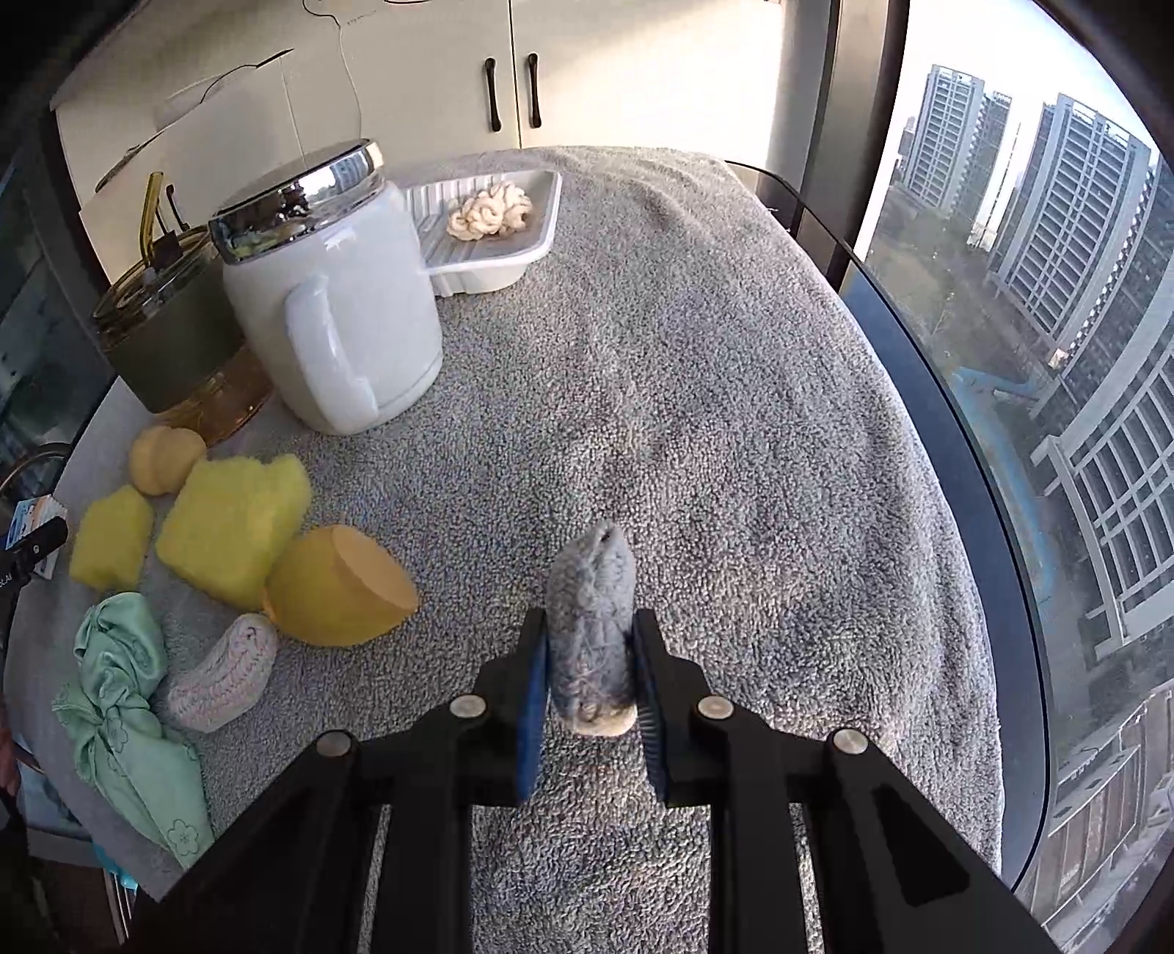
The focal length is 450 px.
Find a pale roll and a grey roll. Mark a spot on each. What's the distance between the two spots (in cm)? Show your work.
Pale roll: pixel (221, 673), depth: about 10.7 cm
Grey roll: pixel (592, 632), depth: about 10.2 cm
Offset in the image plane: about 12.7 cm
Depth offset = 10.7 - 10.2 = 0.5 cm
Straight-line distance = sqrt(offset in the image plane^2 + depth offset^2) = sqrt(12.7^2 + 0.5^2) = 12.7 cm
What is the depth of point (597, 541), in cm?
11.4
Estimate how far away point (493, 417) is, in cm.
18.7
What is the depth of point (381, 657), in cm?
13.5
